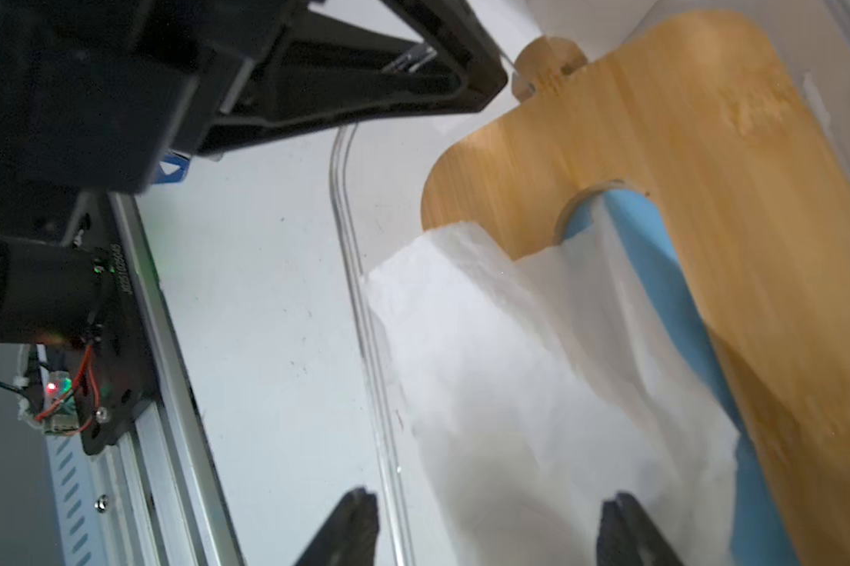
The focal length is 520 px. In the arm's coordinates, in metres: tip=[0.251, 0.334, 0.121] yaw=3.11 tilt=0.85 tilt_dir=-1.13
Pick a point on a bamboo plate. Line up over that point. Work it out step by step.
Bamboo plate: at (772, 247)
Spot straight below the gripper: (501, 509)
Error right in the image: about 0.054 m
Error up in the image: about 0.052 m
Image right, in the arm's axes = (cos(yaw), sin(yaw)) = (cos(3.11), sin(3.11)) = (-1.000, 0.032)
Image up, in the arm's axes = (-sin(yaw), cos(yaw)) = (-0.032, -1.000)
Move = error right * image right + error up * image up = 0.054 * (-1.000, 0.032) + 0.052 * (-0.032, -1.000) = (-0.056, -0.050) m
Goal = tip + move = (0.251, 0.334) + (-0.056, -0.050) = (0.195, 0.284) m
Length of the move = sqrt((-0.056)^2 + (-0.050)^2) = 0.075 m
Lined up before moving (within 0.02 m)? 0.075 >= 0.02, so no
